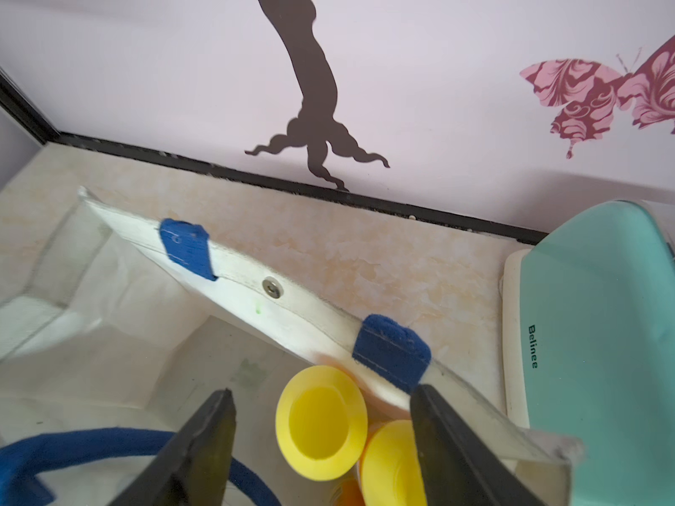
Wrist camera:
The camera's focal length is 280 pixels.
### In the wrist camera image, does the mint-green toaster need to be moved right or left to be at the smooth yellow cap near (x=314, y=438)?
left

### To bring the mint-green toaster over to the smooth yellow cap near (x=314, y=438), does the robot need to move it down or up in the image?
down

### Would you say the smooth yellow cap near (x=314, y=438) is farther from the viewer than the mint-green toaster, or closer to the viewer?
closer

